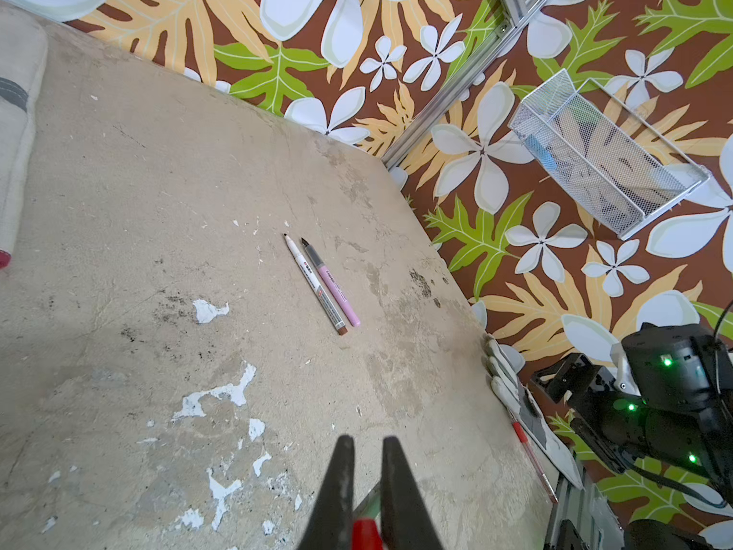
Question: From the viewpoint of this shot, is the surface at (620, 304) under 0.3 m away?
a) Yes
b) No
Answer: b

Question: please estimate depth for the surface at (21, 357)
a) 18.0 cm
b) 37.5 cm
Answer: a

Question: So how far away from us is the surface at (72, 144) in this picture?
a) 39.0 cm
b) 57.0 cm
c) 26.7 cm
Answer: c

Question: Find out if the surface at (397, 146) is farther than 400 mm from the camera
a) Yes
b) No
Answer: a

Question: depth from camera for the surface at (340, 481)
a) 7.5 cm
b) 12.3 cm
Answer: a

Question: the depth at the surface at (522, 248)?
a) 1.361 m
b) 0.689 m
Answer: b

